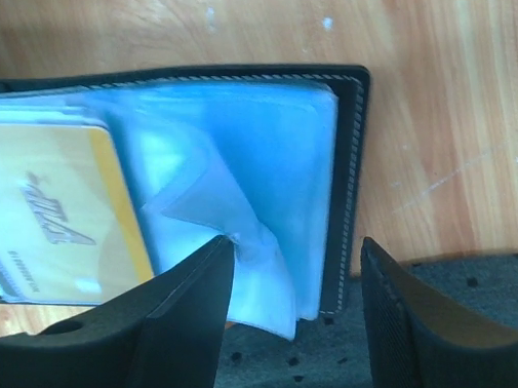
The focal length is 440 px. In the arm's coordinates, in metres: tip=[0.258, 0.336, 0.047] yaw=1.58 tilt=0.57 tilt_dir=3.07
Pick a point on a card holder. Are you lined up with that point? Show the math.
Card holder: at (92, 91)
Going straight down, the gripper lands at: (293, 243)
Offset right in the picture ≈ -0.053 m
Offset up in the picture ≈ 0.052 m
Picture right, in the arm's axes = (cos(yaw), sin(yaw)) = (cos(1.58), sin(1.58)) = (-0.009, 1.000)
Picture up, in the arm's axes = (-sin(yaw), cos(yaw)) = (-1.000, -0.009)
Move = offset right × picture right + offset up × picture up = -0.053 × (-0.009, 1.000) + 0.052 × (-1.000, -0.009) = (-0.052, -0.053) m
Target = tip + move = (0.258, 0.336) + (-0.052, -0.053) = (0.206, 0.283) m
Distance to move = √((-0.052)² + (-0.053)²) = 0.074 m
Lined up (within 0.02 m)? 0.074 ≥ 0.02, so no
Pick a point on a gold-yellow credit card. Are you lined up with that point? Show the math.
Gold-yellow credit card: at (32, 177)
Going straight down, the gripper lands at: (293, 243)
Offset right in the picture ≈ -0.077 m
Offset up in the picture ≈ 0.028 m
Picture right, in the arm's axes = (cos(yaw), sin(yaw)) = (cos(1.58), sin(1.58)) = (-0.009, 1.000)
Picture up, in the arm's axes = (-sin(yaw), cos(yaw)) = (-1.000, -0.009)
Move = offset right × picture right + offset up × picture up = -0.077 × (-0.009, 1.000) + 0.028 × (-1.000, -0.009) = (-0.027, -0.077) m
Target = tip + move = (0.258, 0.336) + (-0.027, -0.077) = (0.231, 0.259) m
Distance to move = √((-0.027)² + (-0.077)²) = 0.082 m
Lined up (within 0.02 m)? 0.082 ≥ 0.02, so no
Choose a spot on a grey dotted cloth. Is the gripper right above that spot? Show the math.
Grey dotted cloth: at (291, 385)
Going straight down, the gripper lands at: (293, 243)
Offset right in the picture ≈ -0.001 m
Offset up in the picture ≈ -0.076 m
Picture right, in the arm's axes = (cos(yaw), sin(yaw)) = (cos(1.58), sin(1.58)) = (-0.009, 1.000)
Picture up, in the arm's axes = (-sin(yaw), cos(yaw)) = (-1.000, -0.009)
Move = offset right × picture right + offset up × picture up = -0.001 × (-0.009, 1.000) + (-0.076) × (-1.000, -0.009) = (0.076, 0.000) m
Target = tip + move = (0.258, 0.336) + (0.076, 0.000) = (0.334, 0.336) m
Distance to move = √(0.076² + 0.000²) = 0.076 m
Lined up (within 0.02 m)? 0.076 ≥ 0.02, so no
